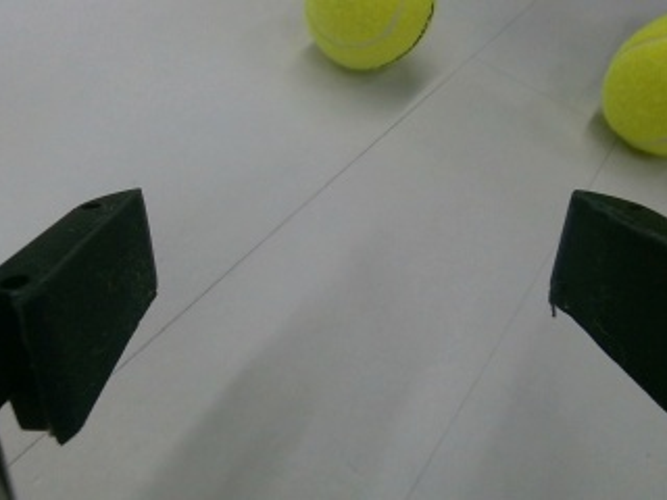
Question: The point at x=201, y=148 or the point at x=196, y=453: which one is farther away from the camera?
Answer: The point at x=201, y=148

Question: How far from the camera would you say the point at x=574, y=153 is?
Answer: Roughly 9.1 inches

Question: Could you estimate how far the point at x=309, y=194 is from the camera?
Answer: Roughly 7.6 inches

Question: How far does the point at x=542, y=146 lie from the point of view of this shot?
Answer: Roughly 9.1 inches

Question: Who's closer to the camera, the point at x=626, y=134 or the point at x=188, y=380?
Answer: The point at x=188, y=380

Question: How far would I have to move to get from the point at x=188, y=380 to the point at x=574, y=153 in a straight line?
Answer: Roughly 8.3 inches

Question: How far are the point at x=201, y=148 and the point at x=542, y=146 from each other?
Answer: Roughly 6.6 inches

Question: dist the point at x=626, y=134 to the point at x=196, y=453?
Answer: Roughly 9.3 inches

